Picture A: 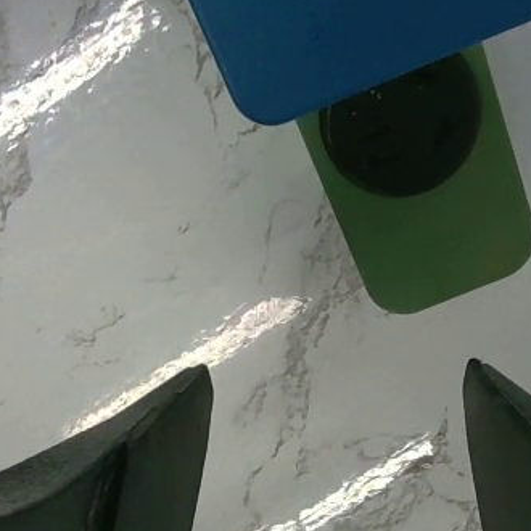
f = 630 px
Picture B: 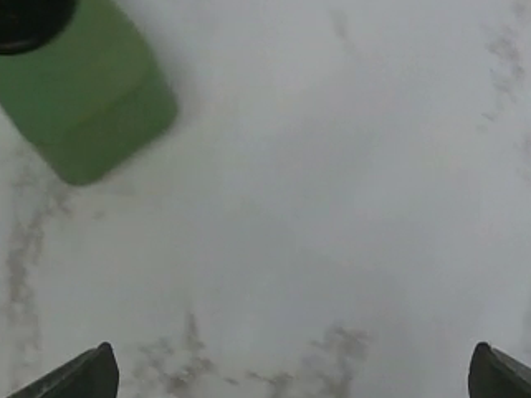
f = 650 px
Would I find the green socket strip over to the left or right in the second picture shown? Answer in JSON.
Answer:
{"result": "left"}
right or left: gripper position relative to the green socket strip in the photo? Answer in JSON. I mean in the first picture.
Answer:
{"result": "left"}
